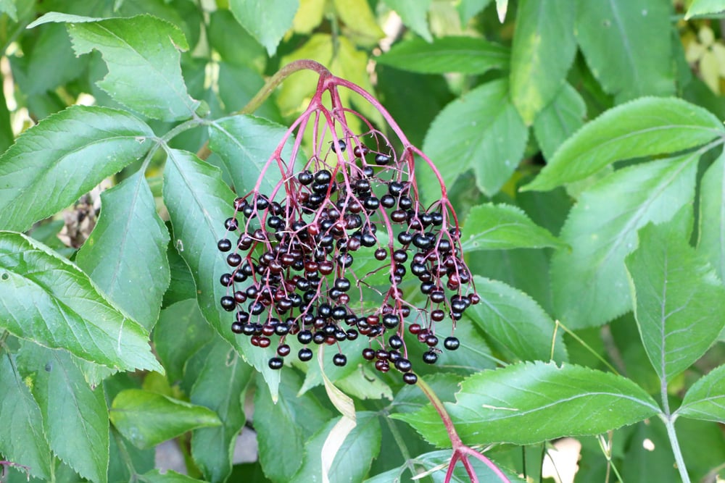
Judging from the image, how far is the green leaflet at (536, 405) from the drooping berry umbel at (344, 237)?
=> The green leaflet at (536, 405) and the drooping berry umbel at (344, 237) sit about 10.9 cm from each other.
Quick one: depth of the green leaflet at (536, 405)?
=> The z-distance from the camera to the green leaflet at (536, 405) is 45.2 cm.
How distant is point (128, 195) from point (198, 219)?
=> Measured point to point, point (198, 219) and point (128, 195) are 3.1 cm apart.
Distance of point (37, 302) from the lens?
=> Measured from the camera, point (37, 302) is 40.7 cm away.
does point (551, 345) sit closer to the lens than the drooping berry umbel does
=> No
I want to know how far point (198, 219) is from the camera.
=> The depth of point (198, 219) is 46.2 cm.
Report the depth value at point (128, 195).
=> The scene depth at point (128, 195) is 46.1 cm.
